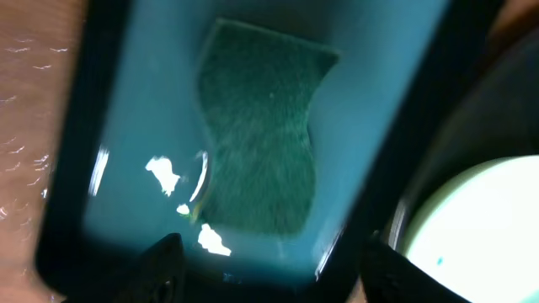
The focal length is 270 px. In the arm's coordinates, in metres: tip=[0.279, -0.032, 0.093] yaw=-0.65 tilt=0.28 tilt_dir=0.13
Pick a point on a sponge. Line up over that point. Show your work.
Sponge: pixel (262, 160)
Where the gripper would land: (243, 168)
Gap right in the picture: about 0.014 m
Gap up in the picture: about 0.005 m
Picture right, in the arm's axes = (cos(yaw), sin(yaw)) = (cos(-0.65), sin(-0.65)) = (0.796, -0.605)
Picture up, in the arm's axes = (-sin(yaw), cos(yaw)) = (0.605, 0.796)
Move = gap right * picture right + gap up * picture up = 0.014 * (0.796, -0.605) + 0.005 * (0.605, 0.796) = (0.014, -0.004) m
New position = tip + move = (0.279, -0.032) + (0.014, -0.004) = (0.293, -0.036) m
Length of the move = sqrt(0.014^2 + (-0.004)^2) = 0.015 m
Already lined up (within 0.02 m)? 0.015 < 0.02, so yes
